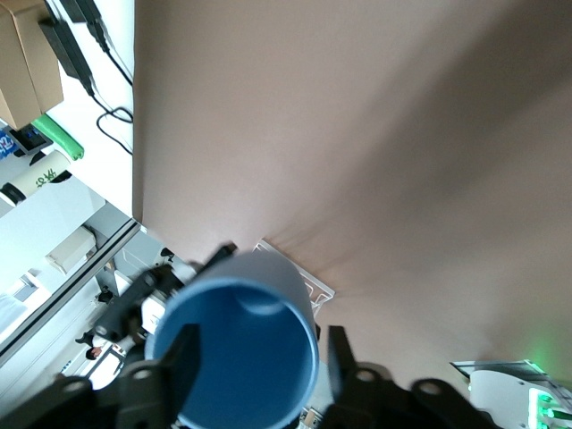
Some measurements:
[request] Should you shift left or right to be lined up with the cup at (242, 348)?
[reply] I'd say left.
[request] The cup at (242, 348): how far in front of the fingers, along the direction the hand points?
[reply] Something like 1.7 inches.
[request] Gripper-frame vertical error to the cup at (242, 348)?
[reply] It's 1.0 inches down.
